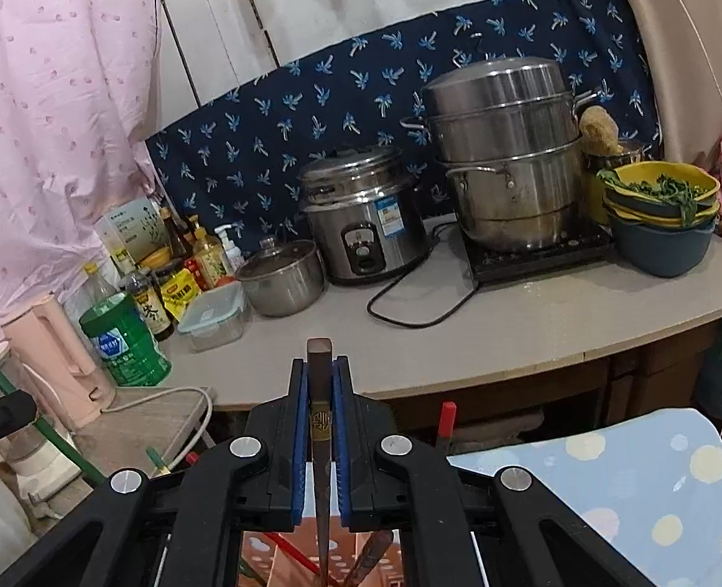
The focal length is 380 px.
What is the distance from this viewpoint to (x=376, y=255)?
30.05 inches

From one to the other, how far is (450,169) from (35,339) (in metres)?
0.786

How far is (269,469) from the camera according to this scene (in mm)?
71

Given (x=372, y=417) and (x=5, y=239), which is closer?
(x=372, y=417)

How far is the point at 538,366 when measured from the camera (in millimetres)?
469

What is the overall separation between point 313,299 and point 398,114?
1.643 feet

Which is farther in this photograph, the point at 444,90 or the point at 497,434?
the point at 497,434

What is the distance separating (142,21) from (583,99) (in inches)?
47.01

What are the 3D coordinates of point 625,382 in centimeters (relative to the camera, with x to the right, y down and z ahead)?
(52.6, 17.9, 61.7)

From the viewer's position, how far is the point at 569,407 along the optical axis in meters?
0.814

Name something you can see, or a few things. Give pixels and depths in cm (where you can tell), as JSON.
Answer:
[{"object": "dark brown chopstick", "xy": [319, 369], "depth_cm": 10.7}, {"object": "blue dotted cloth", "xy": [649, 506]}]

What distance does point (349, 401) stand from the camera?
0.305 ft

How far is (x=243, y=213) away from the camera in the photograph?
1.112 m

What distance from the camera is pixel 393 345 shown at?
0.606 metres

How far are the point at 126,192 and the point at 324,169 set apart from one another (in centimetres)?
65.8

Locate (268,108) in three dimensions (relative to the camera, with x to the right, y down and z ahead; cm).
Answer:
(-23.6, -48.8, 91.2)

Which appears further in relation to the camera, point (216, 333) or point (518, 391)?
point (216, 333)

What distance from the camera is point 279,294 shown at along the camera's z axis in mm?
782
